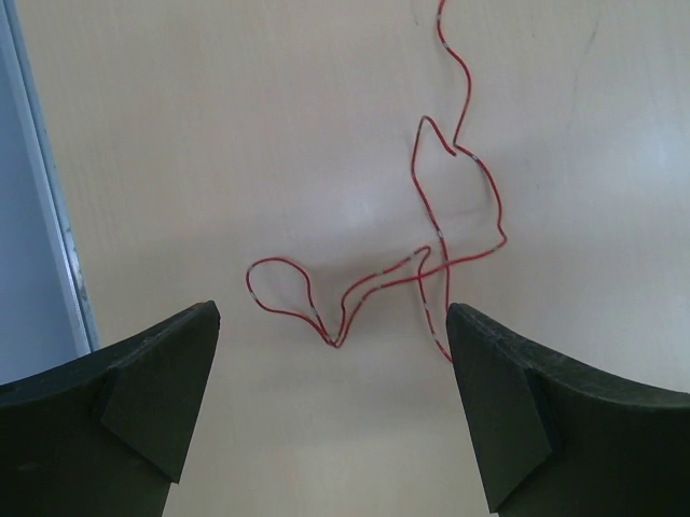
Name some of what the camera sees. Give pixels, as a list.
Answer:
- single hair-thin red cable (424, 260)

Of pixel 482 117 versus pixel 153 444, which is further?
pixel 482 117

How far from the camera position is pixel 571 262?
0.613 ft

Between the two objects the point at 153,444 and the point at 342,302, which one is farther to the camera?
the point at 342,302

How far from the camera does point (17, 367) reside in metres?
0.251

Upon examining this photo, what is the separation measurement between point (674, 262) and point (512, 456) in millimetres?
139

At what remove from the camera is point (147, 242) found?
9.20 inches

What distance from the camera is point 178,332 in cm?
11.7

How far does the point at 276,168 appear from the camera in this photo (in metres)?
0.211

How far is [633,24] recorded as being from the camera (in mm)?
170

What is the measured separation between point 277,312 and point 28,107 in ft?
0.662

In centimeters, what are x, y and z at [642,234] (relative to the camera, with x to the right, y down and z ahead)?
(12.6, -1.3, 17.9)

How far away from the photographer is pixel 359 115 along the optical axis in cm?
19.9

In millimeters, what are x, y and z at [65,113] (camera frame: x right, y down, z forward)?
(-160, -85, 235)

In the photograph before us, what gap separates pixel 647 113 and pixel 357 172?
12.5 cm

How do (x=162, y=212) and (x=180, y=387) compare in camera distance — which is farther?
(x=162, y=212)

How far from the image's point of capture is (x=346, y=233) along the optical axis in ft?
0.682

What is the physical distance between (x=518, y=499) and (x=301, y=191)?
0.523 ft
